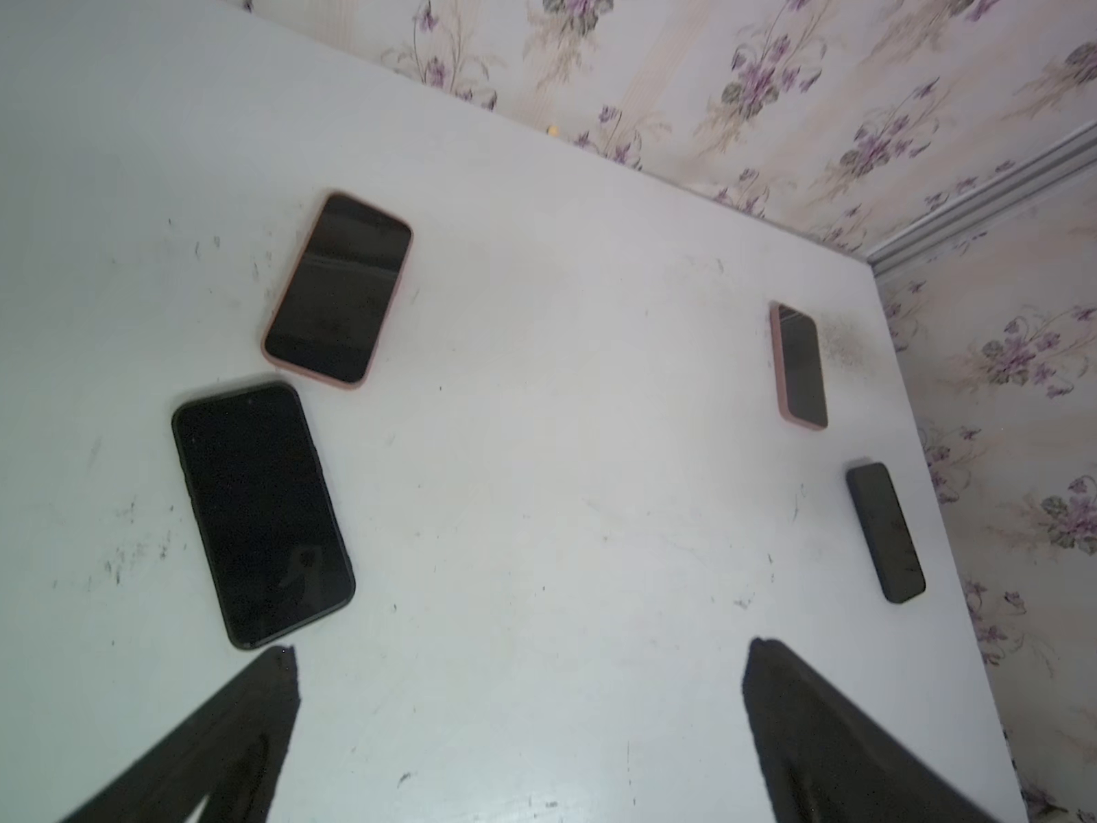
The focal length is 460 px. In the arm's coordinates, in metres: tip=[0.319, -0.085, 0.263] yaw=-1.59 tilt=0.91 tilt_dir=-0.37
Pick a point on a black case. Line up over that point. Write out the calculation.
Black case: pixel (260, 513)
Where the gripper would land: (374, 620)
Error right in the image ≈ -0.079 m
Error up in the image ≈ 0.060 m
Image right, in the arm's axes = (cos(yaw), sin(yaw)) = (cos(-1.59), sin(-1.59)) = (-0.019, -1.000)
Image up, in the arm's axes = (-sin(yaw), cos(yaw)) = (1.000, -0.019)
Move = error right * image right + error up * image up = -0.079 * (-0.019, -1.000) + 0.060 * (1.000, -0.019) = (0.062, 0.078) m
Target = tip + move = (0.319, -0.085) + (0.062, 0.078) = (0.381, -0.007) m
Length of the move = sqrt(0.062^2 + 0.078^2) = 0.100 m
Lined up to begin with (within 0.02 m)? 0.100 >= 0.02, so no
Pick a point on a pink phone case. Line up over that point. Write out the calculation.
Pink phone case: pixel (339, 289)
Where the gripper would land: (374, 620)
Error right in the image ≈ -0.053 m
Error up in the image ≈ 0.222 m
Image right, in the arm's axes = (cos(yaw), sin(yaw)) = (cos(-1.59), sin(-1.59)) = (-0.019, -1.000)
Image up, in the arm's axes = (-sin(yaw), cos(yaw)) = (1.000, -0.019)
Move = error right * image right + error up * image up = -0.053 * (-0.019, -1.000) + 0.222 * (1.000, -0.019) = (0.223, 0.049) m
Target = tip + move = (0.319, -0.085) + (0.223, 0.049) = (0.542, -0.036) m
Length of the move = sqrt(0.223^2 + 0.049^2) = 0.228 m
Lined up to begin with (within 0.02 m)? 0.228 >= 0.02, so no
